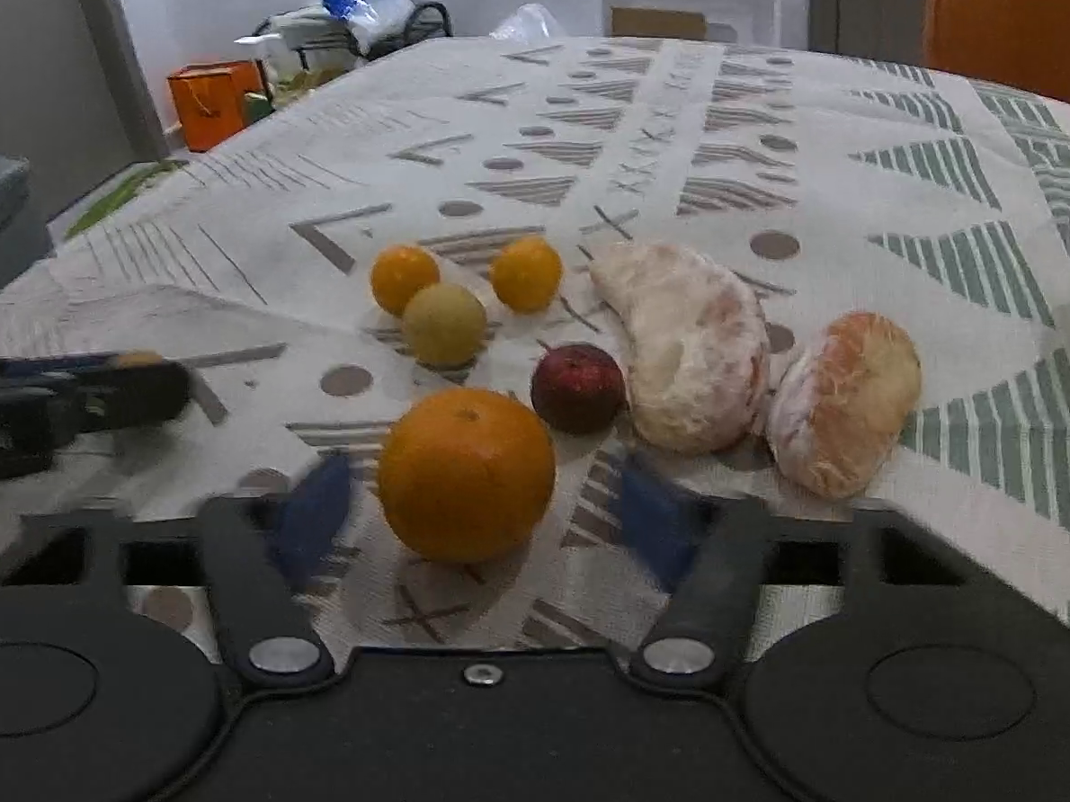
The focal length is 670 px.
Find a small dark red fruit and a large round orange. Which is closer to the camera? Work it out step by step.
Small dark red fruit: at (578, 387), depth: about 17.8 cm
Large round orange: at (466, 473), depth: about 13.7 cm
Compare the depths: 13.7 < 17.8
Closer to the camera: large round orange
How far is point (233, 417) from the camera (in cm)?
20.8
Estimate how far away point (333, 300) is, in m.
0.25
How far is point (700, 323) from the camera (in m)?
0.19
